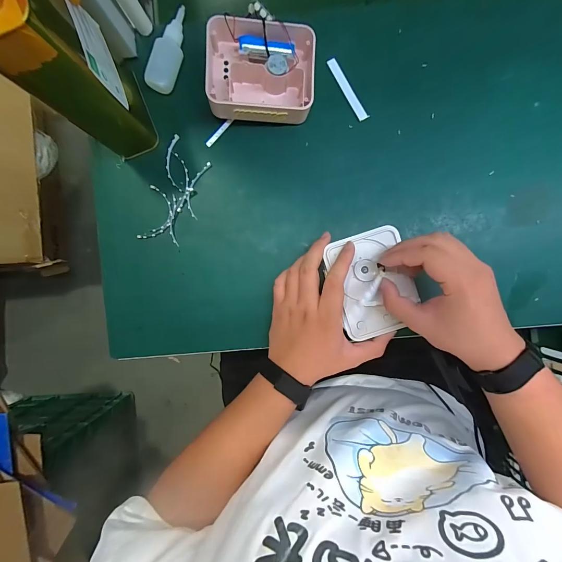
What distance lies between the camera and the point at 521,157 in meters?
0.387

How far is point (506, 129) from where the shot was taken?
1.270 ft

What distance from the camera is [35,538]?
2.108 ft

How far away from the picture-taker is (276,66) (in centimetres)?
35.2

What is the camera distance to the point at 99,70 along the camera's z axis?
280 mm

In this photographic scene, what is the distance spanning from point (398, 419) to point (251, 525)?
0.215 m

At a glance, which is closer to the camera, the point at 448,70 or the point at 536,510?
the point at 536,510

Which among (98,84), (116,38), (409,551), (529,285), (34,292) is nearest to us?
(409,551)

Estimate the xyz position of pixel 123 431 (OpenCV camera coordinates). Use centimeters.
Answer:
(-56.8, 54.2, 106.3)

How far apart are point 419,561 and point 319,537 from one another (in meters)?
0.069

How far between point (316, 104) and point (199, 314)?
327 millimetres

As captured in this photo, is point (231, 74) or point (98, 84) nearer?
point (98, 84)

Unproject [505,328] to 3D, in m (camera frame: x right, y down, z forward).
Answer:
(0.221, 0.046, 0.290)

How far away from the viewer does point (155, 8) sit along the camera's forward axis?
1.465ft

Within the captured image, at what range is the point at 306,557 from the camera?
213mm

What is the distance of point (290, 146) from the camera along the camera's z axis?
395 millimetres

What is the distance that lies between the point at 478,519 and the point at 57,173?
4.659ft

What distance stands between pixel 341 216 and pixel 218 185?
174 millimetres

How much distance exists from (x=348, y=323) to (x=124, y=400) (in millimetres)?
1077

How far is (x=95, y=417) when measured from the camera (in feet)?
3.078

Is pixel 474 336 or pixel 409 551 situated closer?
pixel 409 551

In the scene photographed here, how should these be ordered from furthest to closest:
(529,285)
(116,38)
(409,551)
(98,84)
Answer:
(529,285), (116,38), (98,84), (409,551)

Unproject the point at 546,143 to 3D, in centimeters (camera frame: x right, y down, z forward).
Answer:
(34.7, -18.0, 38.6)
